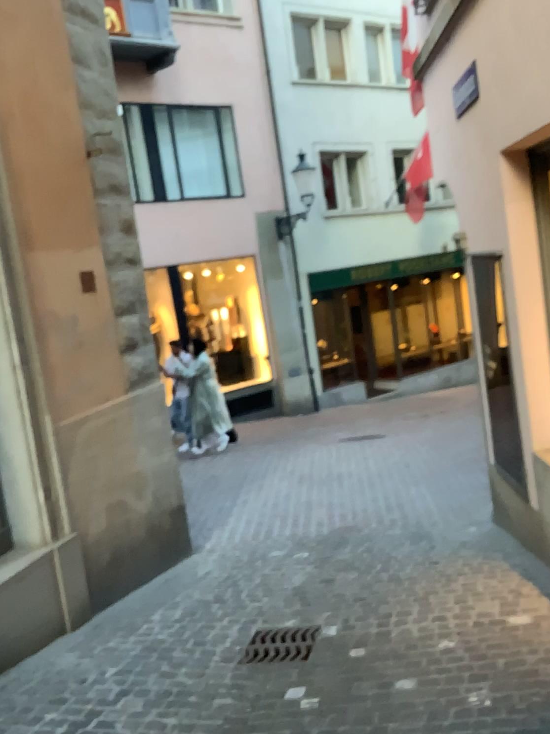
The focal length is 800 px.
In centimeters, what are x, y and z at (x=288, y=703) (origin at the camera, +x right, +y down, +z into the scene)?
(6, 142, 338)

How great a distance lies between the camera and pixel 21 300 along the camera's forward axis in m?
4.59

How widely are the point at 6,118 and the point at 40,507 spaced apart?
2.25m

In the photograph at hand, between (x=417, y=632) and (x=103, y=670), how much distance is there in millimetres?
1560

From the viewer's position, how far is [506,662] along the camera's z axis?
3415 mm

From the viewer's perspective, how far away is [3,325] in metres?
4.49

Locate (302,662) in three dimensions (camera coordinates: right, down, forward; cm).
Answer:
(14, 142, 384)

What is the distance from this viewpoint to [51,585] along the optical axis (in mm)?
4532

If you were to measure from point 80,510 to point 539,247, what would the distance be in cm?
317

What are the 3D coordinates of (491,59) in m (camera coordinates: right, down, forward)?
(1.17, -1.66, 4.27)

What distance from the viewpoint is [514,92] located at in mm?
3929

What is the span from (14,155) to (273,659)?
3143 millimetres

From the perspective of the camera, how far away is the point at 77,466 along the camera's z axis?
4948 millimetres

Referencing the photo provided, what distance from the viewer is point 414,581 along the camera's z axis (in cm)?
477

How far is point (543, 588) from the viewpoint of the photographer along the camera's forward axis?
14.1 feet

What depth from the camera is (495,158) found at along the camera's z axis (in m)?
4.41
